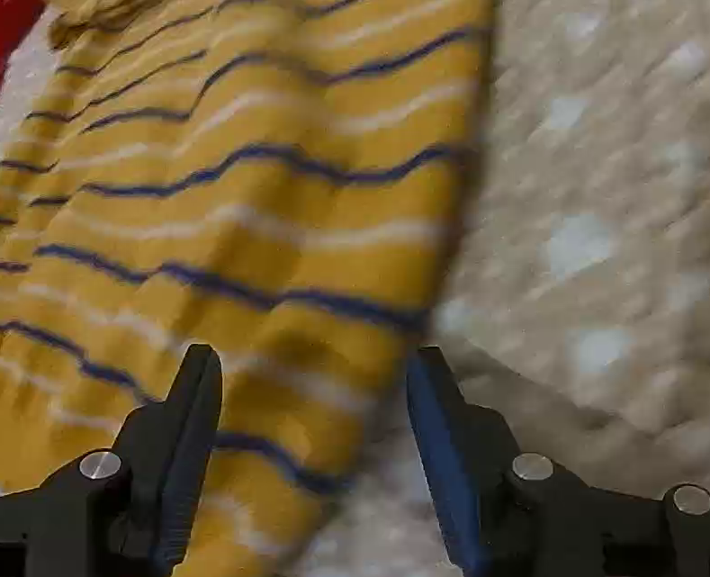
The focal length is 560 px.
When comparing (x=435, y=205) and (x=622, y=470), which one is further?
(x=435, y=205)

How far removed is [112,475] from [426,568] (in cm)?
8.8

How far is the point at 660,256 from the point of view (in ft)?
0.410

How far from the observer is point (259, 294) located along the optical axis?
0.524 ft

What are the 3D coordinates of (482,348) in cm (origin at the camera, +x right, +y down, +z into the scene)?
(3.4, 1.6, 14.4)

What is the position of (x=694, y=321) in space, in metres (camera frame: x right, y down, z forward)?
(0.081, 0.011, 0.114)

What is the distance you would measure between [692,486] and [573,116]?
0.344 ft

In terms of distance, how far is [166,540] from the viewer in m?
0.071

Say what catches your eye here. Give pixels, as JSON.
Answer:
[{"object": "sweater", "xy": [249, 154]}]

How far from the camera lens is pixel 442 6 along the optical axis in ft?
0.560

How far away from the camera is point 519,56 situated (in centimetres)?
15.6

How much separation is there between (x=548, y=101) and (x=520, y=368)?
0.247 feet

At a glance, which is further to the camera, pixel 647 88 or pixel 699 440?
pixel 647 88

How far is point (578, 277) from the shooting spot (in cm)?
13.6

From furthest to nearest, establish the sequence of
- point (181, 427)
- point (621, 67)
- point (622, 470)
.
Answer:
point (621, 67), point (622, 470), point (181, 427)

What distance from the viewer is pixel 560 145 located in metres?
0.140

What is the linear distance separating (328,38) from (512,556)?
0.186 meters

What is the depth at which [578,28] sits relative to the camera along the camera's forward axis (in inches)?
5.80
